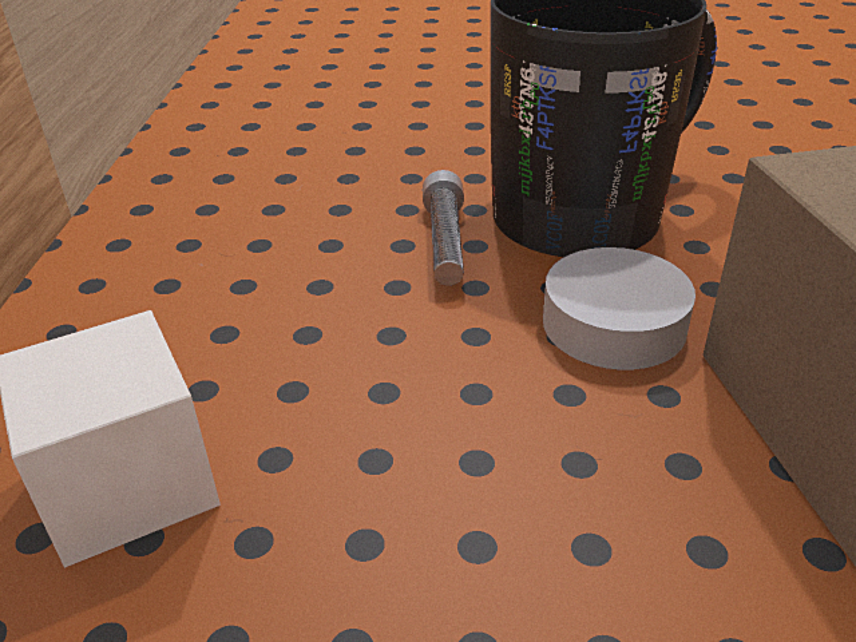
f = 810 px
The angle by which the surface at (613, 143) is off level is 88°.
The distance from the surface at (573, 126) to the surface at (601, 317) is 7.5 centimeters.
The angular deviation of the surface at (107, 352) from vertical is 90°.
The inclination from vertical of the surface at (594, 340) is 0°.
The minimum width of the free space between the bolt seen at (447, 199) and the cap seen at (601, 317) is 3.3 centimeters.
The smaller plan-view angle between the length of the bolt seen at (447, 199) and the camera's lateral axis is 89°.
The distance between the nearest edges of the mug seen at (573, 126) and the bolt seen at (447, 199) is 1.3 centimeters.
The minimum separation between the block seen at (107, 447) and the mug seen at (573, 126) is 15.6 centimeters.
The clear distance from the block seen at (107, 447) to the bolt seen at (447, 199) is 10.7 centimeters.
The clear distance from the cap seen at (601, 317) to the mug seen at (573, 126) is 1.8 centimeters.
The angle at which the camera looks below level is 37°.
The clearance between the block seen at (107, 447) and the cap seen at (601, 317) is 12.8 centimeters.
